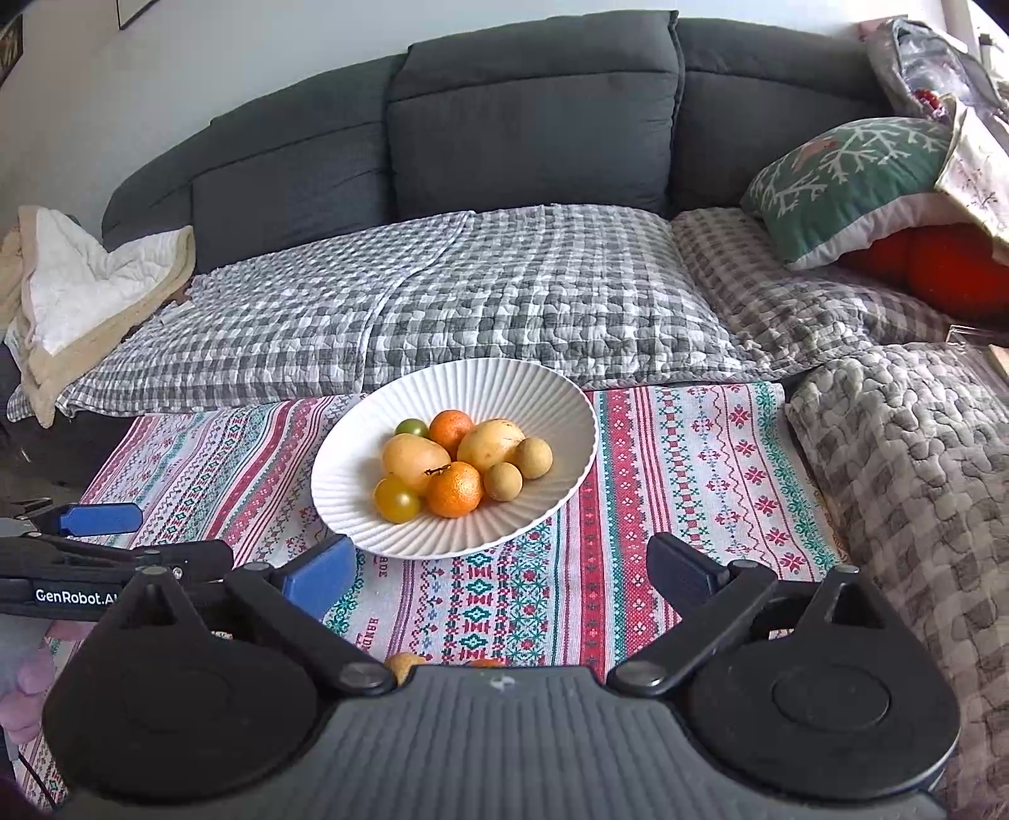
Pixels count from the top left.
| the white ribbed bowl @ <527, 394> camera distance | 37 centimeters. |
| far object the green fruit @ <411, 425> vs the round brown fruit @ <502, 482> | The green fruit. |
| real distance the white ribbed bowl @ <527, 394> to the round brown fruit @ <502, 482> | 10 centimeters. |
